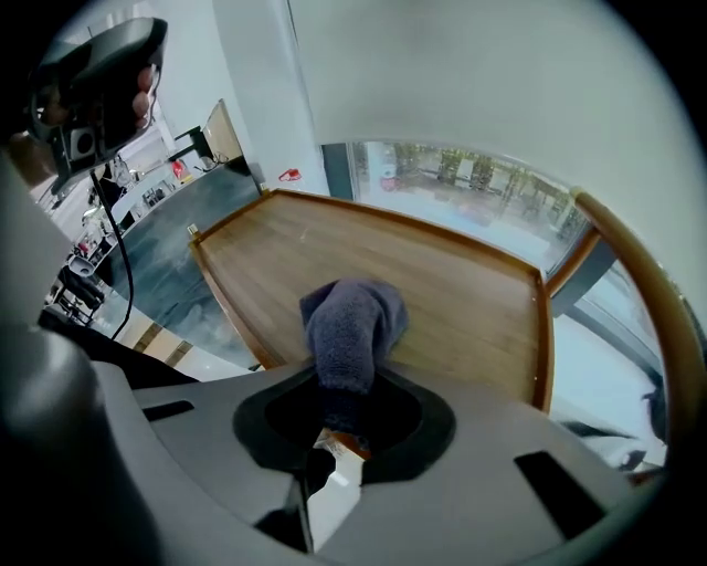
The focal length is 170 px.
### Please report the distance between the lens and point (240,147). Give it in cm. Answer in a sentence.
From where the picture was taken, point (240,147) is about 39.7 cm away.

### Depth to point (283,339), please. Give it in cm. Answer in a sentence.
The camera sees point (283,339) at a depth of 16.6 cm.

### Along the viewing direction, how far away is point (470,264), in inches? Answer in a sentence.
Relative to the camera, point (470,264) sits at a depth of 8.0 in.

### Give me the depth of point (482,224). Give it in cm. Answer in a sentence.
The camera is separated from point (482,224) by 62.6 cm.

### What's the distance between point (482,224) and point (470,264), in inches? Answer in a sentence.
The distance from point (482,224) to point (470,264) is 25.5 in.

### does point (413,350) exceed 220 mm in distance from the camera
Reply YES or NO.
NO

